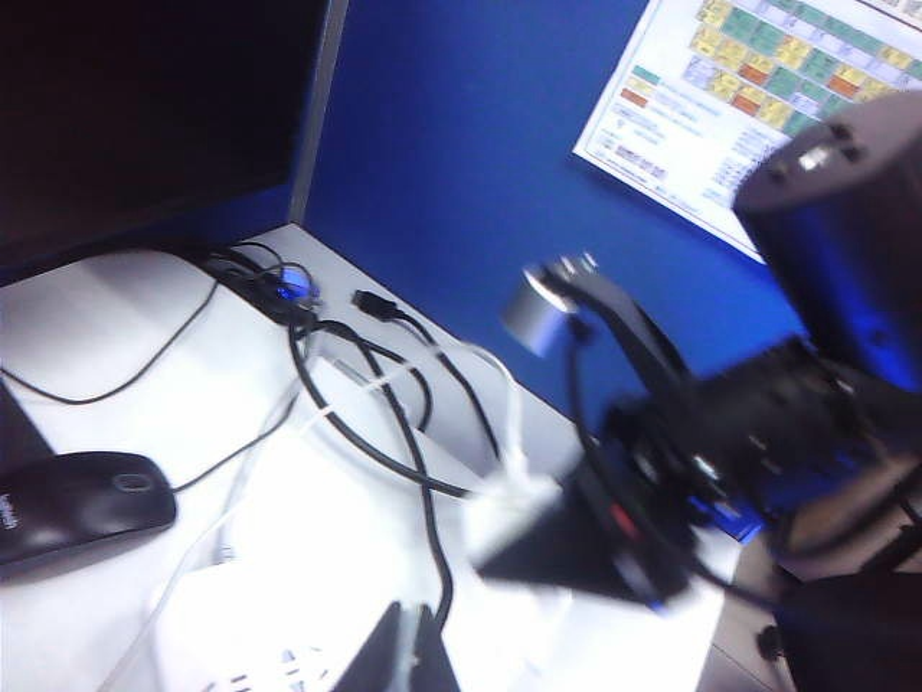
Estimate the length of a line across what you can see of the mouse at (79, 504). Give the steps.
Real size ≈ 5.5 cm
Opposite edges: (66, 454), (91, 547)
Size in pixels = √((91 - 66)² + (547 - 454)²) = 96 px
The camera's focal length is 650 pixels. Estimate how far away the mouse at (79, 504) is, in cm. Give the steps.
Distance from the camera = focal length × real size / size in pixels = 650 × 5.5 / 96 = 37.2 cm
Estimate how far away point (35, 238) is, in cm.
31.6
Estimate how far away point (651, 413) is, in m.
0.256
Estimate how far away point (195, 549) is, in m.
0.388
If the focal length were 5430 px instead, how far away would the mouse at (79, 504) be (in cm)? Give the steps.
Distance from the camera = focal length × real size / size in pixels = 5430 × 5.5 / 96 = 311.1 cm
